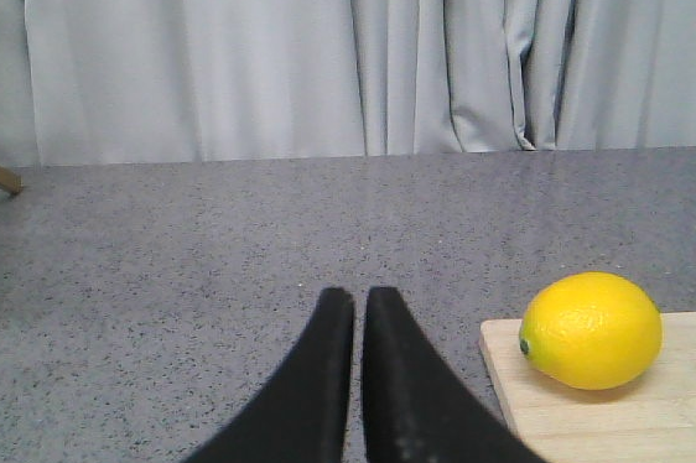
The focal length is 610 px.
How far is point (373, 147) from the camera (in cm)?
74.2
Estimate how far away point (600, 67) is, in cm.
71.8
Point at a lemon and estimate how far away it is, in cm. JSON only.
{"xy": [590, 329], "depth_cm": 34.3}
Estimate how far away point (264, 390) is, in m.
0.07
